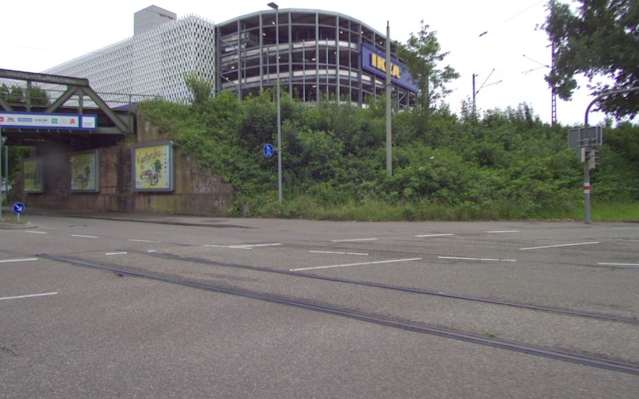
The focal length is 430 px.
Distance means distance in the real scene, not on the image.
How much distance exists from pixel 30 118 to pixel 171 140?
929cm

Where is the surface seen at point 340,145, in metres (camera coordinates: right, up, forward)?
(1.20, 3.04, 24.63)

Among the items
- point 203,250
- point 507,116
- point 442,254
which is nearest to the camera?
point 442,254

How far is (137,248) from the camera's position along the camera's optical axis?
11.2 metres

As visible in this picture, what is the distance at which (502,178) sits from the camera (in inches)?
878

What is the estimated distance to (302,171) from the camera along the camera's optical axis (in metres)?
22.1

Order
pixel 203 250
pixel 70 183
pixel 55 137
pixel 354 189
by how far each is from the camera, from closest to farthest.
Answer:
pixel 203 250
pixel 354 189
pixel 55 137
pixel 70 183

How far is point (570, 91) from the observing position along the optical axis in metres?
30.0

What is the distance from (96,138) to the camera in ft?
88.2

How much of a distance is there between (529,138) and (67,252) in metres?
30.8

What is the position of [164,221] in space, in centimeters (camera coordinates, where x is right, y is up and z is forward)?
(-803, -111, 2174)

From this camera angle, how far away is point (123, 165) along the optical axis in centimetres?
2686

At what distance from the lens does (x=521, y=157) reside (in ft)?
88.4

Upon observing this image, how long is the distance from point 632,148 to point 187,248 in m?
38.5

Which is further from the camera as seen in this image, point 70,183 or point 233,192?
point 70,183

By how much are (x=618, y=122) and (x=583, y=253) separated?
4006 cm

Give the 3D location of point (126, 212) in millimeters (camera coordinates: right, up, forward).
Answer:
(-12235, -796, 26509)

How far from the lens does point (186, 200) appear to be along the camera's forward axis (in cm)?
2319

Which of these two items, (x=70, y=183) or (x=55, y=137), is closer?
(x=55, y=137)

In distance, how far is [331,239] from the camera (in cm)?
1323

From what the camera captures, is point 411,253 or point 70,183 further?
point 70,183

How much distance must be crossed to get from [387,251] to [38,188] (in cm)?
3381

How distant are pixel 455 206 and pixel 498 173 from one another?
5638mm
